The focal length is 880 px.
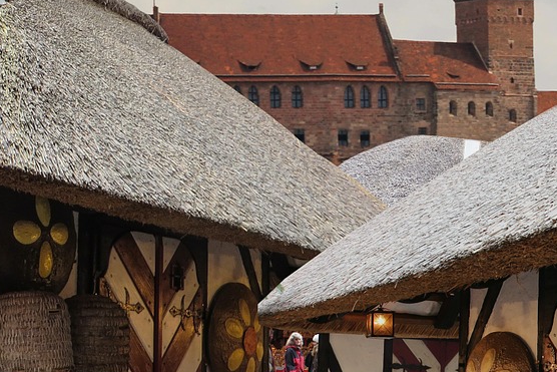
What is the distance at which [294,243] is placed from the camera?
237 inches

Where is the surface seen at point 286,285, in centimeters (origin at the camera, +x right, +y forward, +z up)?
(5, 543, -62)

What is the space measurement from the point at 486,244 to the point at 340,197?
4.42 meters

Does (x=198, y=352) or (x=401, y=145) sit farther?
(x=401, y=145)

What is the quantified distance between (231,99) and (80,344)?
394cm

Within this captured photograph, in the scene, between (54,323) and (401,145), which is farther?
(401,145)

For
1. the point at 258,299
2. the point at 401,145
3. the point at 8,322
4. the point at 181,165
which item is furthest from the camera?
the point at 401,145

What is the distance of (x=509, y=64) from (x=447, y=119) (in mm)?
5215

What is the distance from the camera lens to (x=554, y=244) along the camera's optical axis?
133 inches

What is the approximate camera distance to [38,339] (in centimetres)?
453

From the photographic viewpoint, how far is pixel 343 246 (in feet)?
18.3

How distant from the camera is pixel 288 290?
5.27 m

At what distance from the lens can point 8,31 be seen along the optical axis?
514 cm

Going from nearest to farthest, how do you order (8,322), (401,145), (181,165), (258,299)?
(8,322)
(181,165)
(258,299)
(401,145)

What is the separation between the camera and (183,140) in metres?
6.05

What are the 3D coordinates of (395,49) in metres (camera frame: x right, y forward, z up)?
(6.44, 48.56, 7.44)

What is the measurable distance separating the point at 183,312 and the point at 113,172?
61.8 inches

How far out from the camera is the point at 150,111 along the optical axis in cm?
607

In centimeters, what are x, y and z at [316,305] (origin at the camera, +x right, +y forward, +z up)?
(20, 469, -64)

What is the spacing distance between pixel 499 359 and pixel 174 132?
2.64 metres

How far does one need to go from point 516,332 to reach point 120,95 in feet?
9.62

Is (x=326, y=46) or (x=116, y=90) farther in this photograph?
(x=326, y=46)

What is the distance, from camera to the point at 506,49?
49.9 meters
